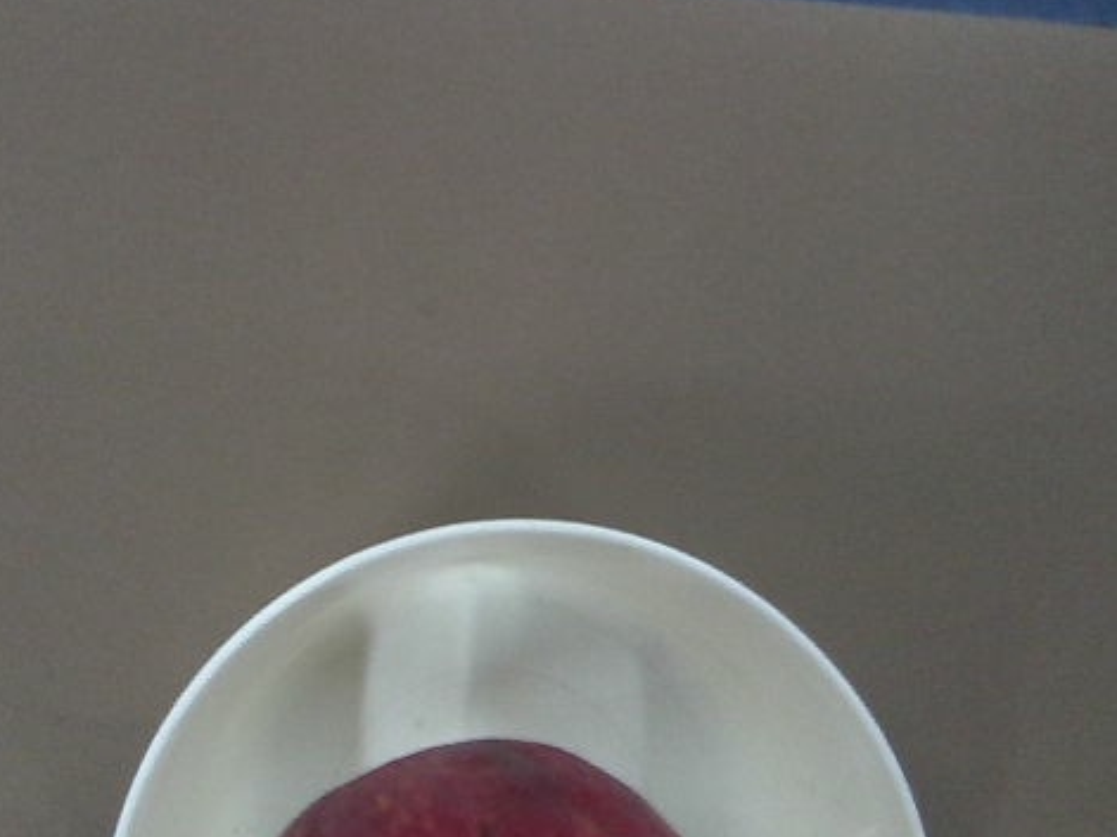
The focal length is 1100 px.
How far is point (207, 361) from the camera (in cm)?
20.8
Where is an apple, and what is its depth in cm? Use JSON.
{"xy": [487, 835], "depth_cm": 12.6}
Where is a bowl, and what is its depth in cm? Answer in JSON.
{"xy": [594, 641], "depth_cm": 19.3}
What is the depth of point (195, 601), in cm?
20.5
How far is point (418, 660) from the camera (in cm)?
19.4
